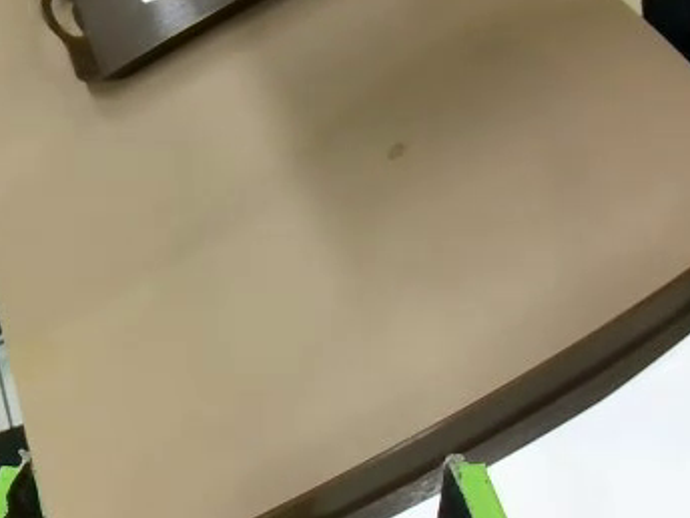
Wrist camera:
> Camera-to-spot at 199,478 range?
It's roughly 46.9cm from the lens.
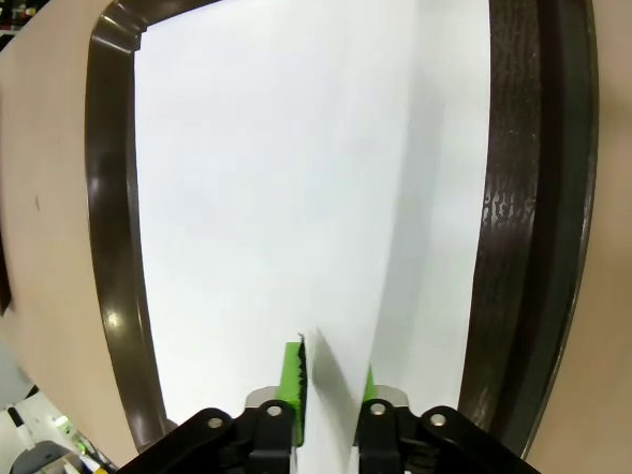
> Camera-to-spot at 606,218 range?
It's roughly 11.8cm from the lens.
